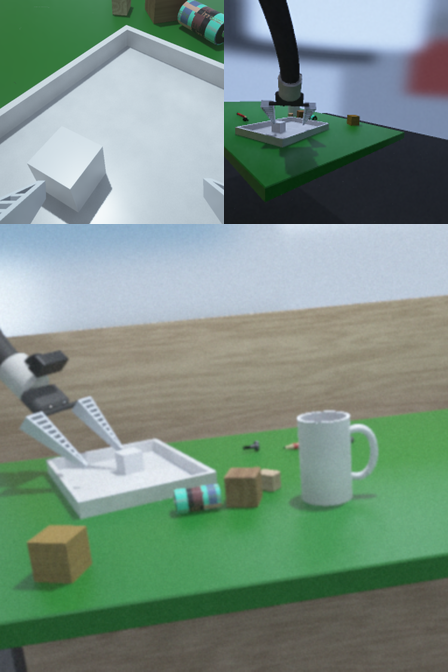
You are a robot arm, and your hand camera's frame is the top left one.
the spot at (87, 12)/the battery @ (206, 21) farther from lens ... The spot at (87, 12)
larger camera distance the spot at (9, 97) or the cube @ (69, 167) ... The spot at (9, 97)
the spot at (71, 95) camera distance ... 27 centimeters
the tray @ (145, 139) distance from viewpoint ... 23 centimeters
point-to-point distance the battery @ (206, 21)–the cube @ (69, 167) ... 24 centimeters
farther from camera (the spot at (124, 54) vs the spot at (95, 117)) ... The spot at (124, 54)
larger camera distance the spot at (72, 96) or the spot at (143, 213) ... The spot at (72, 96)
